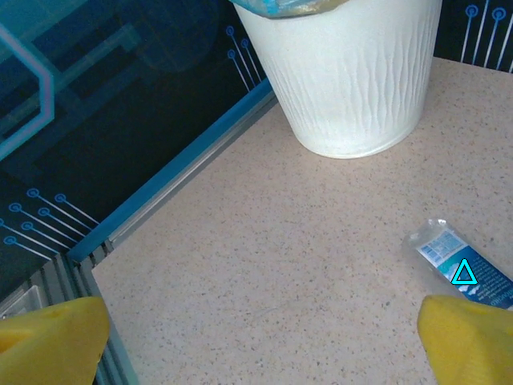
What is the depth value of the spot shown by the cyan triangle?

0.304 metres

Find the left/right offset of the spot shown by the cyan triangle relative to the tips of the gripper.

0.199 metres right

